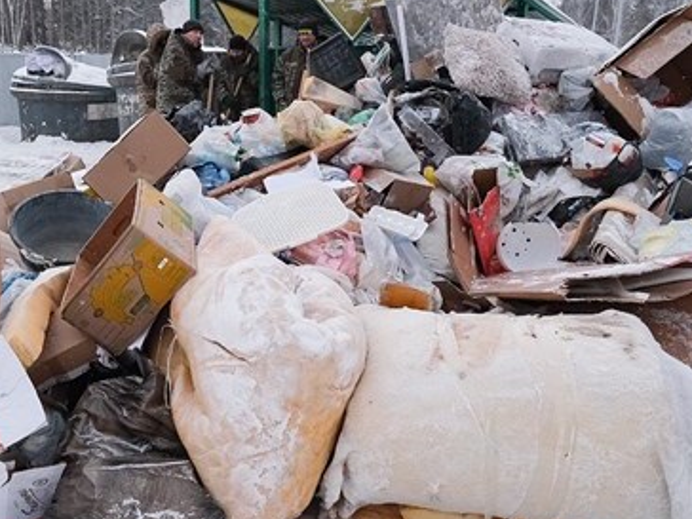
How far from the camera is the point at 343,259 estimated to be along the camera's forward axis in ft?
9.95

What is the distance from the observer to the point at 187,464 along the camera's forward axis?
191cm

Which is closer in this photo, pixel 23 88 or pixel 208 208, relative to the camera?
pixel 208 208

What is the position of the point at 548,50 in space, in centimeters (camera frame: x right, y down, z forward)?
(138, -147, 525)

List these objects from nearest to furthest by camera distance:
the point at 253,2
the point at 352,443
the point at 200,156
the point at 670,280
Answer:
the point at 352,443 → the point at 670,280 → the point at 200,156 → the point at 253,2

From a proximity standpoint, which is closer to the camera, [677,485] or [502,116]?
[677,485]

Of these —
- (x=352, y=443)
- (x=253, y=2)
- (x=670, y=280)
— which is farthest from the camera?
(x=253, y=2)

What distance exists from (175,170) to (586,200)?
2339 millimetres

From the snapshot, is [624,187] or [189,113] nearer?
[624,187]

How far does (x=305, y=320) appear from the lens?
78.1 inches

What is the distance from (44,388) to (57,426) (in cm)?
18

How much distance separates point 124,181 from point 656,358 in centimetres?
269

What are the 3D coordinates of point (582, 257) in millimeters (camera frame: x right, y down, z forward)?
(1064, -7, 3462)

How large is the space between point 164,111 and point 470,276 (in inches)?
157

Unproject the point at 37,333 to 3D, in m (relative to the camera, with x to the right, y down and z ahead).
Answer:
(-0.98, 0.24, 2.06)

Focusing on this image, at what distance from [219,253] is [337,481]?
2.71 ft

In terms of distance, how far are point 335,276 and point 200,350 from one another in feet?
3.19

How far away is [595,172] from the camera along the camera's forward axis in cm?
422

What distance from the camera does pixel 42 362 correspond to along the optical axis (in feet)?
6.97

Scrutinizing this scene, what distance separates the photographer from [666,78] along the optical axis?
18.1 feet

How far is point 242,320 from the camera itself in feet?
6.29

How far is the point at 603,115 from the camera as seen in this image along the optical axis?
493 cm

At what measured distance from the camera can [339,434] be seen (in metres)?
2.05
